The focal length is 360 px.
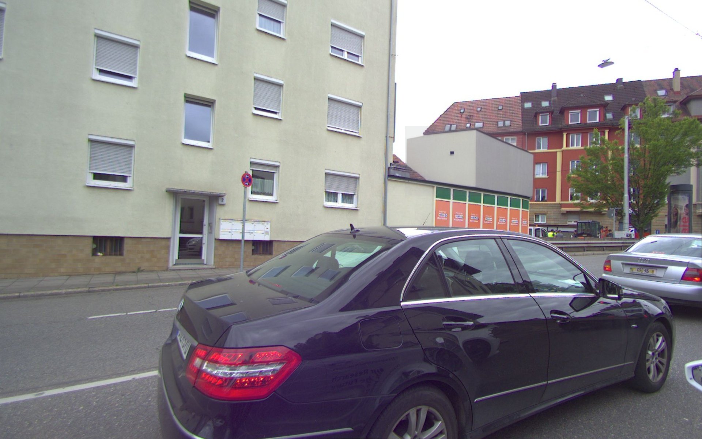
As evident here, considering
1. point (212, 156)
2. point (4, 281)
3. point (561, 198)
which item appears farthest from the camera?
point (561, 198)

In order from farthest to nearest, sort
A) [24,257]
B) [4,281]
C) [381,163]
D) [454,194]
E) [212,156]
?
1. [454,194]
2. [381,163]
3. [212,156]
4. [24,257]
5. [4,281]

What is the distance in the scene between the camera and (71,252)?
9879 millimetres

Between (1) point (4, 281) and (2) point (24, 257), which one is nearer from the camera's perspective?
(1) point (4, 281)

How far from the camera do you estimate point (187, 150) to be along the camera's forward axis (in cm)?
1142

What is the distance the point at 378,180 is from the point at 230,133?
6.34 metres

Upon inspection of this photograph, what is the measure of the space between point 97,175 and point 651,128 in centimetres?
3035

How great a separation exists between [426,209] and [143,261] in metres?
11.8

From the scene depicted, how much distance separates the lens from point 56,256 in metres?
9.71

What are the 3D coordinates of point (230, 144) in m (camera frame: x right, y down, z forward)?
(-4.14, -2.52, 12.15)

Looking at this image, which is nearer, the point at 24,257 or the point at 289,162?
the point at 24,257

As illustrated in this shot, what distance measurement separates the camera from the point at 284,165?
13220mm

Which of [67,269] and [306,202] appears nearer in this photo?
[67,269]

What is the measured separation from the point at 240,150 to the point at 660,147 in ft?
87.2

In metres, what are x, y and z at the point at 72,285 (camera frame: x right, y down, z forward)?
(-6.43, 1.39, 8.25)

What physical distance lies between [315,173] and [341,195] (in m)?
1.52

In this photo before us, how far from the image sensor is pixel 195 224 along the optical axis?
14.3 m

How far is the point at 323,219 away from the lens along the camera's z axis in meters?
14.1

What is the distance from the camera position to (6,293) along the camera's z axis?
24.7 feet

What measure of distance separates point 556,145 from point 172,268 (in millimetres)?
49326

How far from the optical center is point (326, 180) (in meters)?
14.3

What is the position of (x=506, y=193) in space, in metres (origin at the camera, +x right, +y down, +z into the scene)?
(8.74, -1.56, 20.51)

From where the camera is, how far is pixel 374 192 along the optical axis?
608 inches
